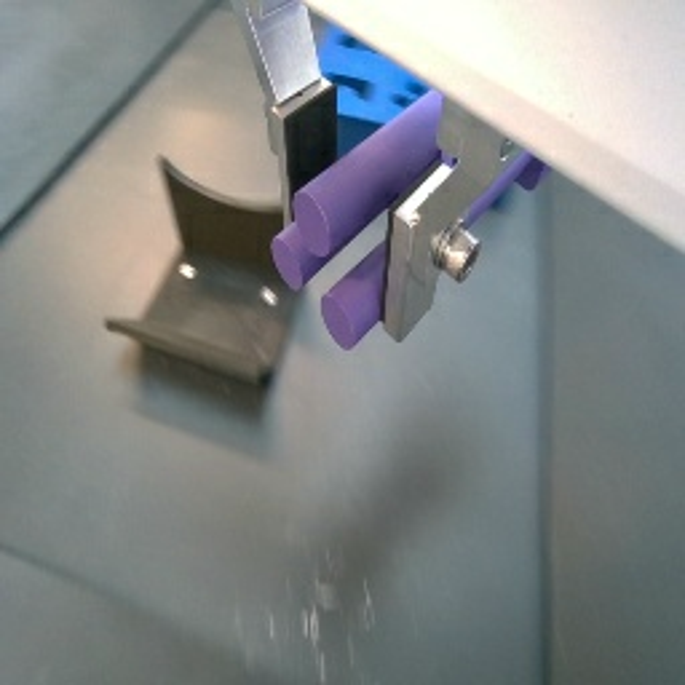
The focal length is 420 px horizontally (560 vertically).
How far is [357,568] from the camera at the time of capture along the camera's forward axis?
263 mm

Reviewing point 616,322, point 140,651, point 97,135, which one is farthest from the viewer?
point 97,135

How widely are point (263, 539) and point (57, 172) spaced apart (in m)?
0.373

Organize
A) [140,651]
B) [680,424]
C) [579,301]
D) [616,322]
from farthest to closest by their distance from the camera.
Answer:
[579,301] → [616,322] → [680,424] → [140,651]

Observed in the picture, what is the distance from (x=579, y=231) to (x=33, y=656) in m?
0.450

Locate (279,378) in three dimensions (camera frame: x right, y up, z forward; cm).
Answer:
(-4.3, -2.1, 32.6)

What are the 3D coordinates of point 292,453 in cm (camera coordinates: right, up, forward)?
(-3.0, -5.9, 29.8)

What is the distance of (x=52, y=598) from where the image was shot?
0.233 m

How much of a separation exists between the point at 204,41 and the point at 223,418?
0.462 m

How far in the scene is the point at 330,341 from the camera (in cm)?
34.5

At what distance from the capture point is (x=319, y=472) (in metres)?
0.292

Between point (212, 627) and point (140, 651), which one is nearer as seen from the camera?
point (140, 651)

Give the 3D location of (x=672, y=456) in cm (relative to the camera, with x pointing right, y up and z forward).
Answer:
(19.2, -4.9, 23.5)

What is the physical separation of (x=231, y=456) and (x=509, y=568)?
193mm

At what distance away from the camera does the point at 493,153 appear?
0.302ft

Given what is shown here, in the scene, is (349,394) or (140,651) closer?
(140,651)

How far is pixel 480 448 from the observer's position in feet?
0.995

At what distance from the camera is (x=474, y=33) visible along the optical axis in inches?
2.73

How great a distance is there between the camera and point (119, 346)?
1.103 feet

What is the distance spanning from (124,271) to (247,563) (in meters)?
0.232

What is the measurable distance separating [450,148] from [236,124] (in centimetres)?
44.1

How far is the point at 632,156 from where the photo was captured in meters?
0.060

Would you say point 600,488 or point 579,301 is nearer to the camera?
point 600,488
